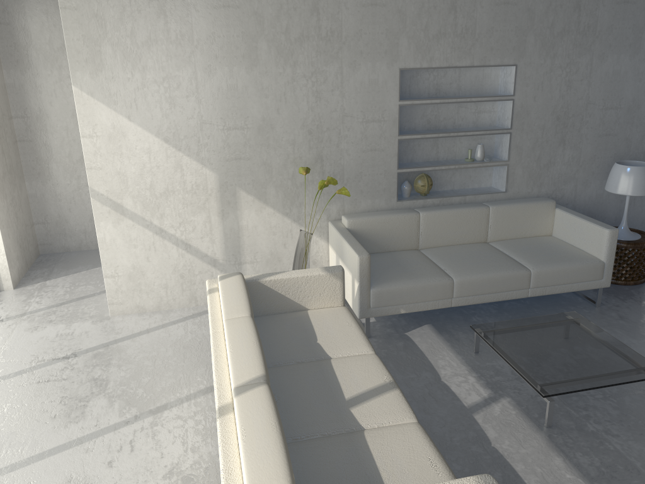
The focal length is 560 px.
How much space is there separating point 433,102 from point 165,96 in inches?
75.2

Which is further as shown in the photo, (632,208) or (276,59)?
(632,208)

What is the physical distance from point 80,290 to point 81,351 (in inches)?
42.6

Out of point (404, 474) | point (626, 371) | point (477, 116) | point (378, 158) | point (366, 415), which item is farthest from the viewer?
point (477, 116)

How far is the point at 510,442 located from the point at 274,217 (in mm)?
2244

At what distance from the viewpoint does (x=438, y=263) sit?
3.94m

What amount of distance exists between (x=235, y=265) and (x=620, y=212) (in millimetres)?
3308

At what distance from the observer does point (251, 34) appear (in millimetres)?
3715

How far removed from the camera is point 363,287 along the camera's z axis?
140 inches

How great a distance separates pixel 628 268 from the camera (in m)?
4.36

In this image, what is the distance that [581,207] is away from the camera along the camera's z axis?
472 centimetres

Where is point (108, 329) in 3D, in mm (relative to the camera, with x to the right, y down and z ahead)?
(-1502, 611, 3911)

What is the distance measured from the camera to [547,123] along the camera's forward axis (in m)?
4.40

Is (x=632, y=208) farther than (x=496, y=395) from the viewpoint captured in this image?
Yes

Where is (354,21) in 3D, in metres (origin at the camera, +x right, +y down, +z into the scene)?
(0.22, -1.52, 3.84)

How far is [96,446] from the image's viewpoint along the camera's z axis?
8.99 ft

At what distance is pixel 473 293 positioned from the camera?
12.3ft

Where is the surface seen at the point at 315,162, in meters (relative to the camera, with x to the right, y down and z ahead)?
(-0.05, -0.58, 4.09)

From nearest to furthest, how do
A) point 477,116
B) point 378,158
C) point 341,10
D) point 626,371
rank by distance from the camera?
1. point 626,371
2. point 341,10
3. point 378,158
4. point 477,116

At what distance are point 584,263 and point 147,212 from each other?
10.1ft

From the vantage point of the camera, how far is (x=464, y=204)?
4326 mm

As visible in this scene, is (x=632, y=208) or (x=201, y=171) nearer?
(x=201, y=171)

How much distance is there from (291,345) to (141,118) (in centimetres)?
191
